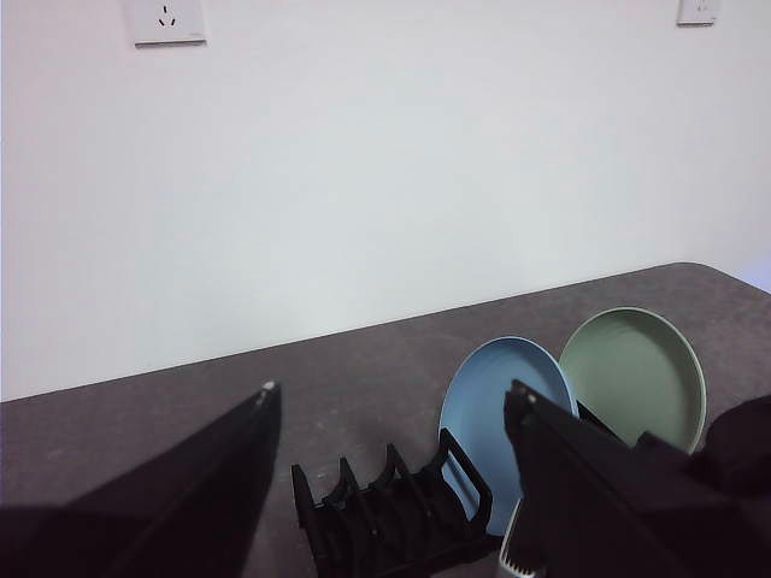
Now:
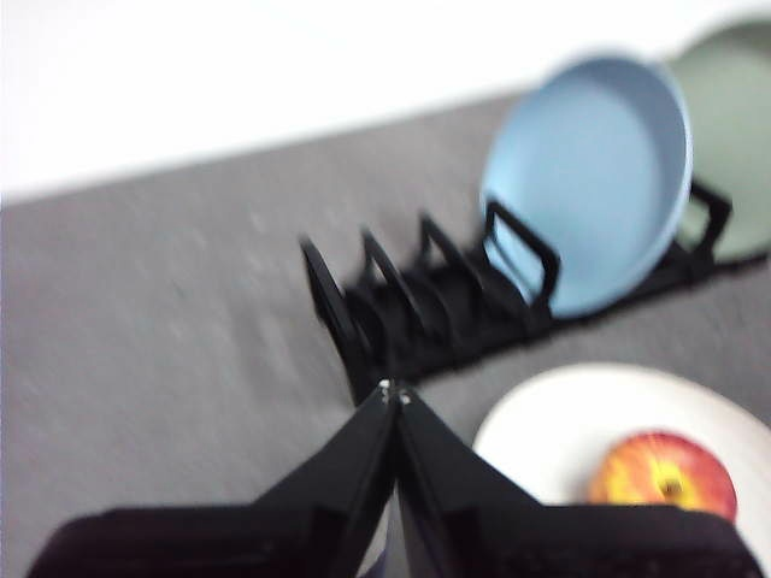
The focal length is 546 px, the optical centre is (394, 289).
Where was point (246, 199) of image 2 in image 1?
hidden
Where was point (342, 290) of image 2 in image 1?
[320, 508]
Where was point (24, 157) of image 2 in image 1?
[70, 354]
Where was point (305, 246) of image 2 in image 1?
[293, 467]
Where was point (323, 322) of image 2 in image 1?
[303, 529]
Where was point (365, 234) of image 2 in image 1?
[342, 457]
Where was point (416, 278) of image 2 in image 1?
[382, 494]
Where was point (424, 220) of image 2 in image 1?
[390, 448]
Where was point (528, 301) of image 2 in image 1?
[468, 523]
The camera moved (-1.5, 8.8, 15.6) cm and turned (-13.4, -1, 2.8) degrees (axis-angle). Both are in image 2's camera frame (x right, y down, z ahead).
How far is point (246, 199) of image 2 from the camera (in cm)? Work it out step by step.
In image 1: hidden, so can't triangulate
Depth by eye ~ 65.2 cm
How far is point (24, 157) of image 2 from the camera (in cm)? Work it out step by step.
In image 1: (70, 354)
Lens distortion: small
Corrected for the turn = (70, 354) rotated by (13.4, 1, -2.8) degrees = (84, 241)
Shift in y = 241 - 157 = 84 px
Pixels from centre = 241 - 289 = -48 px
Depth = (focal length * move down - pixels from centre * move ahead) / shift = (546 * 8.8 - (-48) * 15.6) / 84 = (4804.8 - (-748.8)) / 84 = 5553.6 / 84 = 66.1 cm
